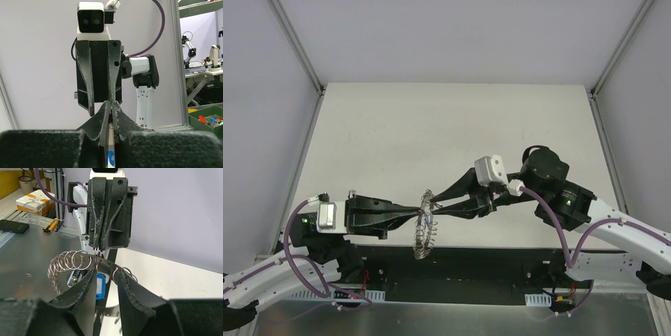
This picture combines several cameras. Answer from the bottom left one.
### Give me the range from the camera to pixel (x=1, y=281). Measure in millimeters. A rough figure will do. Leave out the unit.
533

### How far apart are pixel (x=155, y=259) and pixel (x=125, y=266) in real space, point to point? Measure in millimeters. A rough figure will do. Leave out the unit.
178

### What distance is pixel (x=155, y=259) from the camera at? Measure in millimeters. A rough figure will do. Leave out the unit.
776

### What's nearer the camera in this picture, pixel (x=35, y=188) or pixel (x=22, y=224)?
pixel (x=22, y=224)

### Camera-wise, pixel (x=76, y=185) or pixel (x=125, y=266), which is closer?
pixel (x=76, y=185)

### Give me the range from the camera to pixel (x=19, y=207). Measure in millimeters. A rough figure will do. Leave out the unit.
1142

